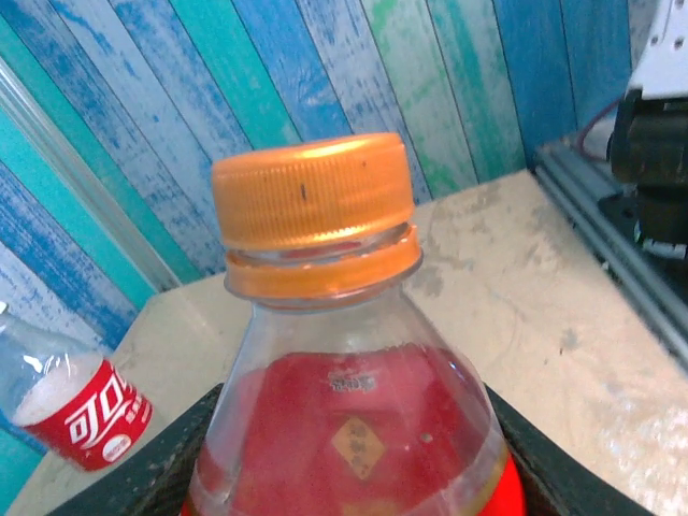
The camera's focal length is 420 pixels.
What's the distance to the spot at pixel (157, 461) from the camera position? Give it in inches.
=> That's 2.4 inches.
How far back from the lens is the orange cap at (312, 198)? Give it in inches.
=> Close to 2.1 inches.
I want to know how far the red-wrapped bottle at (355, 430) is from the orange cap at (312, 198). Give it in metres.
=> It comes to 0.033 metres.
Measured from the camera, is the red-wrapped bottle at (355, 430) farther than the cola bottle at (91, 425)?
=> no
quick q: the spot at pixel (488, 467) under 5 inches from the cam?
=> yes
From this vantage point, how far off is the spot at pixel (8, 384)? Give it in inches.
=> I'd say 11.3 inches.
